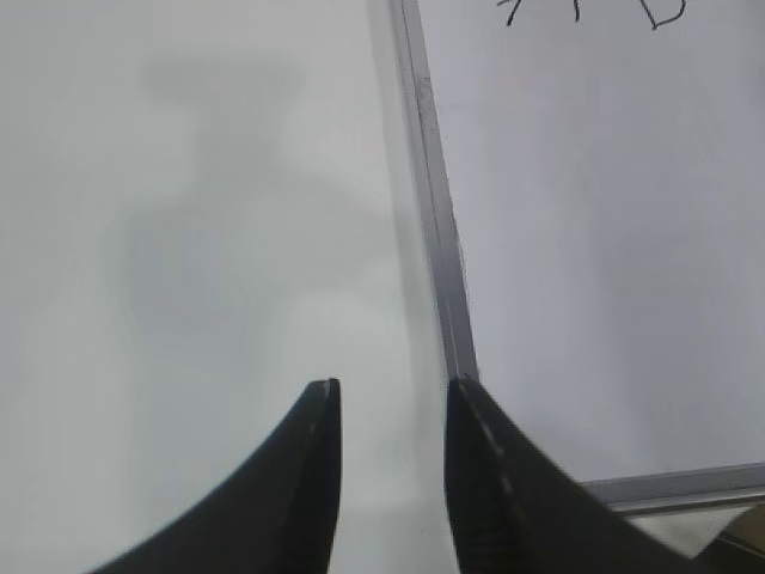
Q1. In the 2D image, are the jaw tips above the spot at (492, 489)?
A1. Yes.

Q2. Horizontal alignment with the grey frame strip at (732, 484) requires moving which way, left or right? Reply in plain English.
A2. With respect to the fingers, the grey frame strip at (732, 484) is located on the right.

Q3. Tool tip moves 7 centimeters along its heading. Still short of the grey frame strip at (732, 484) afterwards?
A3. yes

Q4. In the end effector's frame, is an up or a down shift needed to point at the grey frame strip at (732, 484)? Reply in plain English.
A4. In the tool frame, the vertical direction toward the grey frame strip at (732, 484) is down.

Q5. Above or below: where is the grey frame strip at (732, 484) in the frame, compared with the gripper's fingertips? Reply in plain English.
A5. In the frame, the grey frame strip at (732, 484) is below the gripper's fingertips.

